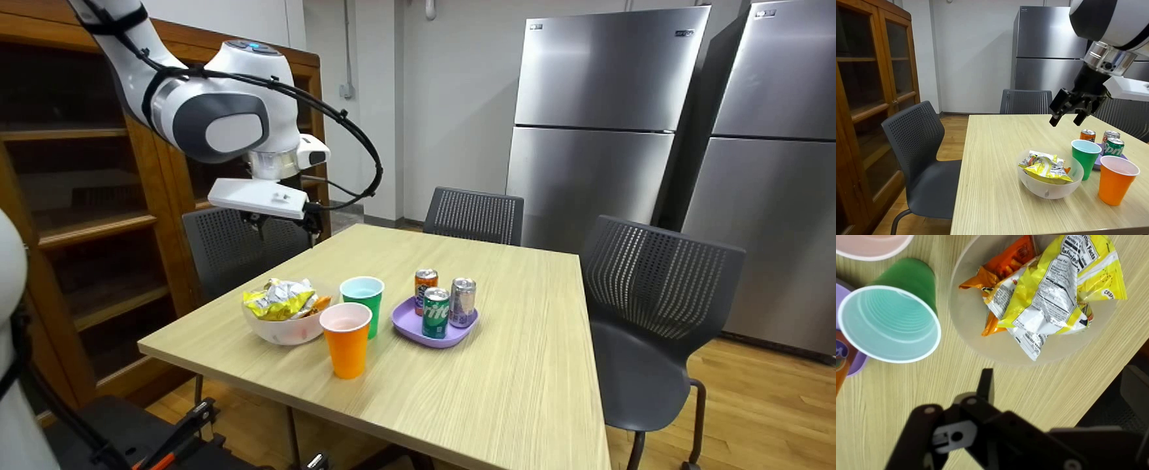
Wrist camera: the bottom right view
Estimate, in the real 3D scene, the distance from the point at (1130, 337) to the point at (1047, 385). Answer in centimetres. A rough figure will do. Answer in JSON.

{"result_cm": 19}

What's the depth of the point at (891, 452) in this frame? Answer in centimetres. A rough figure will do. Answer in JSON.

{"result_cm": 64}

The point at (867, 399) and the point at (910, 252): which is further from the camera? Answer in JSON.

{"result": "point at (867, 399)"}

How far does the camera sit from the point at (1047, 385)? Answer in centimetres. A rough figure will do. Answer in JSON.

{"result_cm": 50}

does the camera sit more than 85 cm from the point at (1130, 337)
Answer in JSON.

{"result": false}

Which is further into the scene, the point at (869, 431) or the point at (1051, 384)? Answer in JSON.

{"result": "point at (869, 431)"}

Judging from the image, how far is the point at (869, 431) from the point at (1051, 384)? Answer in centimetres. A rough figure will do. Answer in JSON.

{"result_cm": 43}

